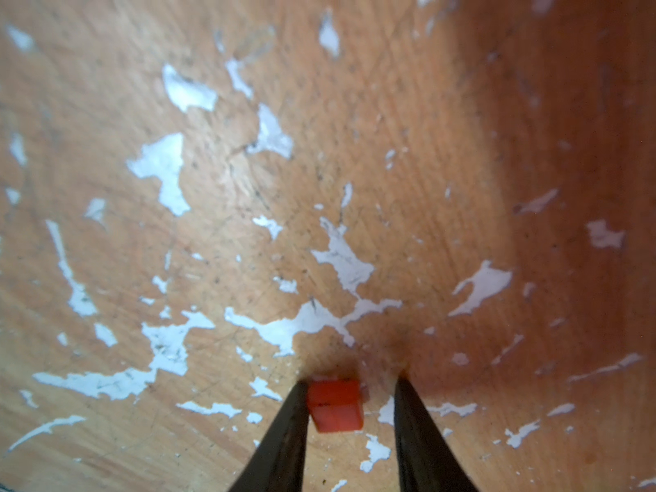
how far the small orange plastic cap seen at <335, 405> from gripper fingers
Report lengths in inches.
0.3 in

